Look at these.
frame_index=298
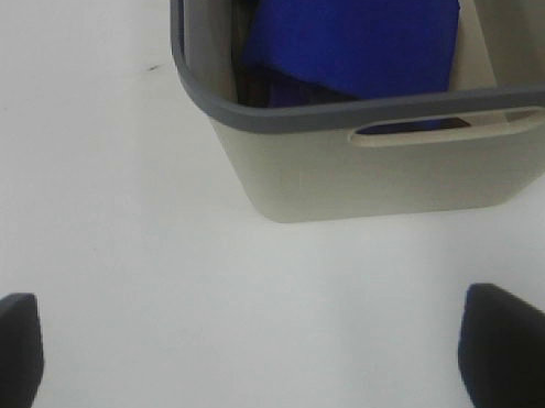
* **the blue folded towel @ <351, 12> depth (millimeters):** 418
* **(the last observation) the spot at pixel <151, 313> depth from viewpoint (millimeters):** 421
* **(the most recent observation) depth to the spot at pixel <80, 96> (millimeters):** 491
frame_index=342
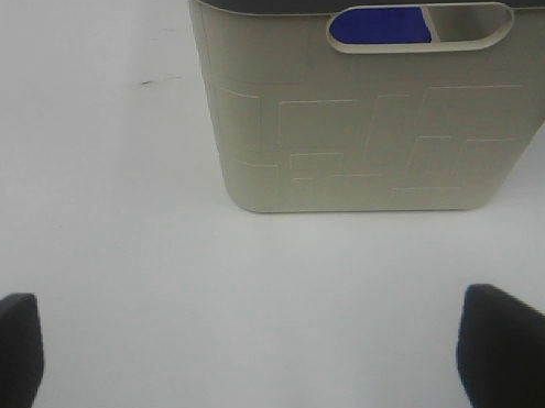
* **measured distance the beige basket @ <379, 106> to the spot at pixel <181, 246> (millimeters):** 182
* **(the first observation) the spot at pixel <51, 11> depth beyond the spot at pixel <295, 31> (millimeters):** 112
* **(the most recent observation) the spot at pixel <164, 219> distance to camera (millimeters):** 428
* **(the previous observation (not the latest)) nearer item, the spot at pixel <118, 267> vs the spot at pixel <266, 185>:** spot at pixel <266, 185>
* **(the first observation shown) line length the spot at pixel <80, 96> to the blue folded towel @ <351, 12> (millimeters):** 249
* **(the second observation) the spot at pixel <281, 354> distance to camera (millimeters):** 366
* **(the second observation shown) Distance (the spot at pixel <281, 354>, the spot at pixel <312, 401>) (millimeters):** 35
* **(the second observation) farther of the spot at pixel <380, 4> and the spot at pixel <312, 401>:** spot at pixel <312, 401>
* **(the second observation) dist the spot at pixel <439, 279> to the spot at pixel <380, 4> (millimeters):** 213
